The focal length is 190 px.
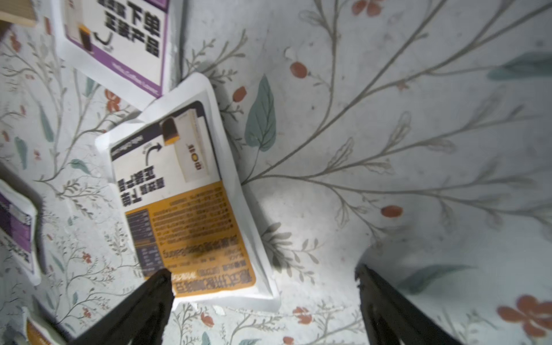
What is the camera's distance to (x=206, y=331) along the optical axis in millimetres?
163

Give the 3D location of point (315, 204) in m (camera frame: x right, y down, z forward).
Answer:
(0.025, 0.017, 0.102)

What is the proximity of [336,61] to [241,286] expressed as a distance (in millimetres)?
115

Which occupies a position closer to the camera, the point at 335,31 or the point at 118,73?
the point at 335,31

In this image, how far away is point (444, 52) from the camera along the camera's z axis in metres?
0.072

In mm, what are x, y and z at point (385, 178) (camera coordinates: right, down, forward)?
(54, 4, 88)

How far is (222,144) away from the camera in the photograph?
4.06 inches

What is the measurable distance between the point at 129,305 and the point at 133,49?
11.8 cm

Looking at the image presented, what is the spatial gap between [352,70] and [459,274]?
0.314 feet

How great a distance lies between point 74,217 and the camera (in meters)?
0.196

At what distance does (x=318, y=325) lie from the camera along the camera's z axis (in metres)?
0.118

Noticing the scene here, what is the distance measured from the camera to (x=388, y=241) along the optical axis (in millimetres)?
93

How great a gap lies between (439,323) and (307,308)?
0.210 feet

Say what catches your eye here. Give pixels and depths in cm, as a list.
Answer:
- yellow-labelled bag [184, 209]: 11.1 cm

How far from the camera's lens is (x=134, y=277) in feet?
0.605

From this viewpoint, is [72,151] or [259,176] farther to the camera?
[72,151]

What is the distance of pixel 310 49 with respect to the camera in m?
0.087

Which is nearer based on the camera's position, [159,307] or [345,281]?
[159,307]
